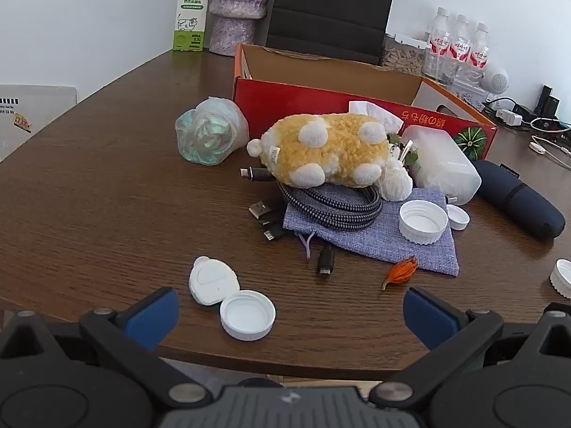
Input: To nest the white cap @ (566, 278) onto the yellow plush toy, which horizontal direction must the white cap @ (566, 278) move as the camera sees it: right or left?
Output: Left.
Input: False or true: from the camera, it is false that the yellow plush toy is left of the white cap @ (566, 278)?
Output: False.
Input: In image coordinates where y increases downward, which object has the smaller y value: the white cap @ (566, 278) or the yellow plush toy?
Output: The yellow plush toy.
Input: Moving your eyes upward from the bottom of the picture, which do you hit first: the yellow plush toy or the white cap @ (566, 278)?
Output: The white cap.
